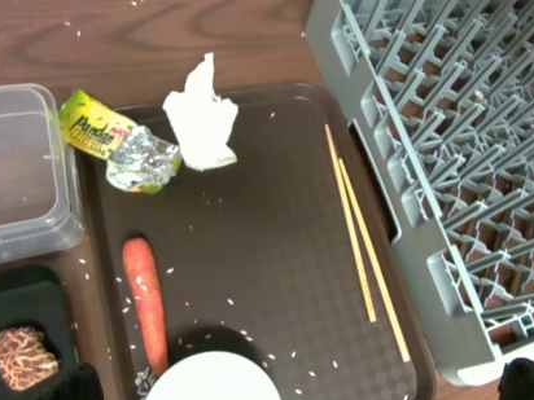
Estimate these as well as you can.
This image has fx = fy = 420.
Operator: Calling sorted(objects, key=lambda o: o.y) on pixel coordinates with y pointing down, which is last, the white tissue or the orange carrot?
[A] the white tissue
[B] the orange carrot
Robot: [B]
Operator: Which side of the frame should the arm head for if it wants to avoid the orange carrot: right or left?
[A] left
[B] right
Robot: [B]
